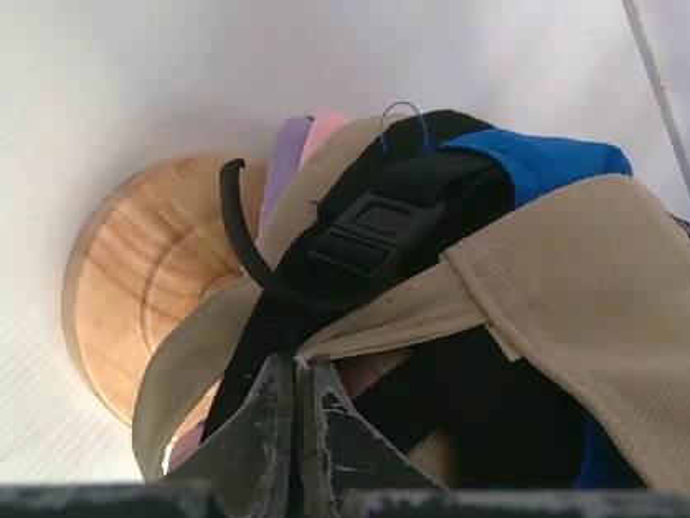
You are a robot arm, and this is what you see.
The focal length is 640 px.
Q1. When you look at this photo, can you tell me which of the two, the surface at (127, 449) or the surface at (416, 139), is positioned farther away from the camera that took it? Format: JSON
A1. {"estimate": "surface at (127, 449)"}

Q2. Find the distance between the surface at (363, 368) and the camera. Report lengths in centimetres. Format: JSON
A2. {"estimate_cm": 14.9}

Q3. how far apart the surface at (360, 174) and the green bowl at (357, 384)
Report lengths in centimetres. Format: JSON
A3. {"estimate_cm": null}

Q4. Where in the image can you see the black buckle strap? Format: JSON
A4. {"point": [378, 225]}

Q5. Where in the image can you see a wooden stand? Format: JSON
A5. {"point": [142, 282]}

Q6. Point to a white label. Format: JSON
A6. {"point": null}

